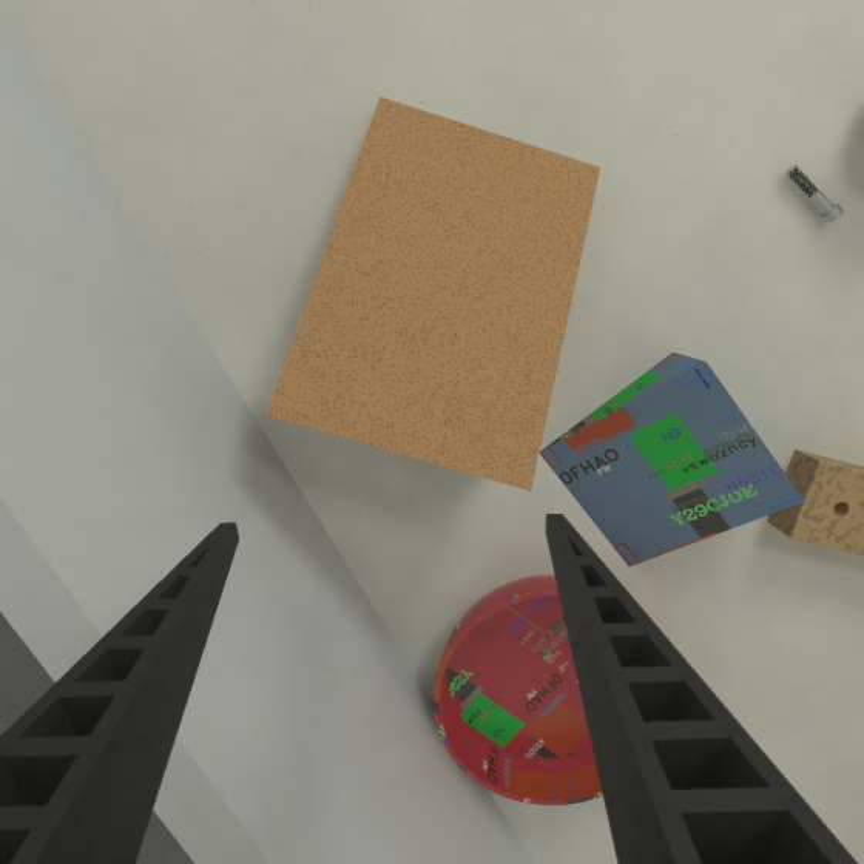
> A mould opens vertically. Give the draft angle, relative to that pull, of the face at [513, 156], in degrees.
60°
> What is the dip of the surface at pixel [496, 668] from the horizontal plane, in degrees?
0°
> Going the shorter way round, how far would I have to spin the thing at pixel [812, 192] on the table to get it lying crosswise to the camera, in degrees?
42°
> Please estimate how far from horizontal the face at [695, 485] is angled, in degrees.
26°
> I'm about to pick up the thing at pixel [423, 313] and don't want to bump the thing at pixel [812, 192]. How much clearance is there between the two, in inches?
3.6 inches
